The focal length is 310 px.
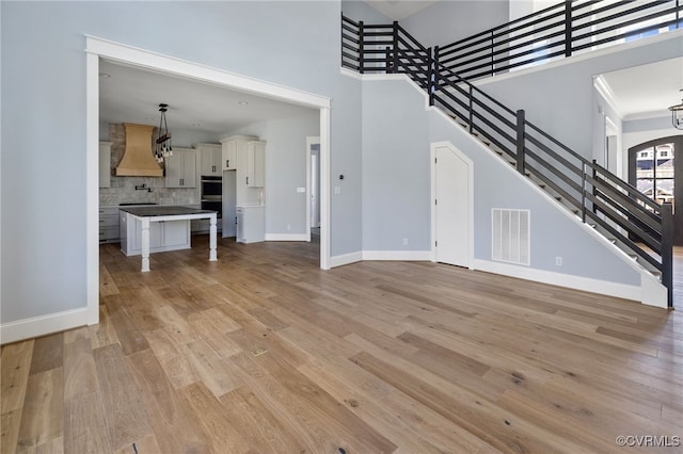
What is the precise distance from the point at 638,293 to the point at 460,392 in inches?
115

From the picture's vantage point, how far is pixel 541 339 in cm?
250

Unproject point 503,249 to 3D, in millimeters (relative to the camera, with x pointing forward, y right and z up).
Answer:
(4461, 2295, -326)

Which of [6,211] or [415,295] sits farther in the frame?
[415,295]

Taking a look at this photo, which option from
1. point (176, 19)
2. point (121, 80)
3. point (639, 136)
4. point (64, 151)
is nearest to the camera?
point (64, 151)

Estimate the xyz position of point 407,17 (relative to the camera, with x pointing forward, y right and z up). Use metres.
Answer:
(7.87, 1.64, 5.25)

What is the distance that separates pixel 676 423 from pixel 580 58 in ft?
14.9

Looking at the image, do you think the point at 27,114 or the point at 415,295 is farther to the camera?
the point at 415,295

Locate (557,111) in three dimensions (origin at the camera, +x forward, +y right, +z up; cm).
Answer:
(455, 313, 168)

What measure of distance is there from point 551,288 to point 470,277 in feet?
3.05

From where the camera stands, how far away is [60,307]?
267 centimetres

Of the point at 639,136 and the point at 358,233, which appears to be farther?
the point at 639,136

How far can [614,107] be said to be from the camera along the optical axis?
5.88 metres

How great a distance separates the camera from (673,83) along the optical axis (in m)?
4.70

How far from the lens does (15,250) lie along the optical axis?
2477mm

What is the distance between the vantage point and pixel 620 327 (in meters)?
2.71

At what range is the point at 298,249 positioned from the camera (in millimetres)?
6535

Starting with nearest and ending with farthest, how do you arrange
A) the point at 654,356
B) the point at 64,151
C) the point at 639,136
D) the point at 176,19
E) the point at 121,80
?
the point at 654,356, the point at 64,151, the point at 176,19, the point at 121,80, the point at 639,136

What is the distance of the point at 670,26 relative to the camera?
3838 millimetres

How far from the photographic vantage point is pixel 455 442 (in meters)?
1.45

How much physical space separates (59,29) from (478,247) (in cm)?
524

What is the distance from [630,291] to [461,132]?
9.33 feet

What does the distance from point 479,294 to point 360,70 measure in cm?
416
